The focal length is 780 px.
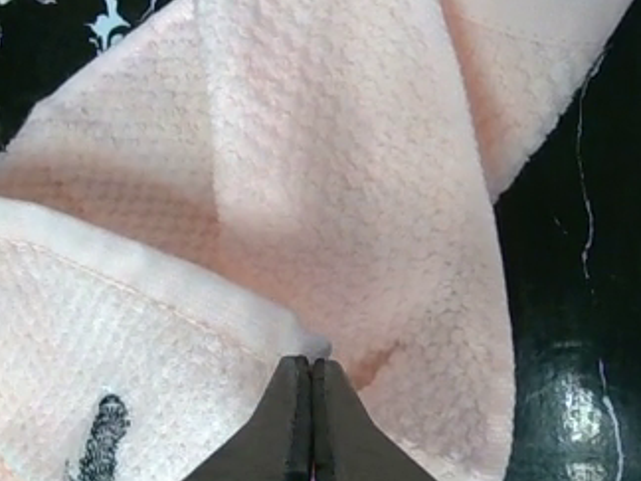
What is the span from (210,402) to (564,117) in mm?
111

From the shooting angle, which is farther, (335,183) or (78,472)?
(78,472)

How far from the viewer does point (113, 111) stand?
22.1 cm

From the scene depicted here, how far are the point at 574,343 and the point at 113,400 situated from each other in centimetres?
12.2

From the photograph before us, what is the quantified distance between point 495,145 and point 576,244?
0.115 feet

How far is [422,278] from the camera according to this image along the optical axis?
0.193m

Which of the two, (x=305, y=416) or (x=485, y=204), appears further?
(x=485, y=204)

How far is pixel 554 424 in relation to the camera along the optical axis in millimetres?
207

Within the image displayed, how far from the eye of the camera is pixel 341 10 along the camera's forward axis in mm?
180

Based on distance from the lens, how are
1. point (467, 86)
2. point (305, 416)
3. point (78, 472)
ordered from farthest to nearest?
point (78, 472) > point (467, 86) > point (305, 416)

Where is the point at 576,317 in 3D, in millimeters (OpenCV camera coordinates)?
(66, 20, 199)

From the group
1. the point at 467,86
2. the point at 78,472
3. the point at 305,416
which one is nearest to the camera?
the point at 305,416

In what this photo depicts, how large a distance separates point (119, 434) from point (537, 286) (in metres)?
0.117

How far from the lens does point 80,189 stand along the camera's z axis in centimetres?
22.8

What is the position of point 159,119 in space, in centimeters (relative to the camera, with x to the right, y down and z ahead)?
(-4.5, -3.3, 21.8)

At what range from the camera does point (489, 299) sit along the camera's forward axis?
0.188m

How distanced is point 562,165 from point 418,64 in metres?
0.046

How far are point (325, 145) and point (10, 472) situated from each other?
0.145m

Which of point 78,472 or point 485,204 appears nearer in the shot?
point 485,204

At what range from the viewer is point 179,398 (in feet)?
0.636

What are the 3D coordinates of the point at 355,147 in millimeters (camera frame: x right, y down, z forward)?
(8, -22, 187)

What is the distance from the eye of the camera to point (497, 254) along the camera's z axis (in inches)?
7.31

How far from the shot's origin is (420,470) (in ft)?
0.297
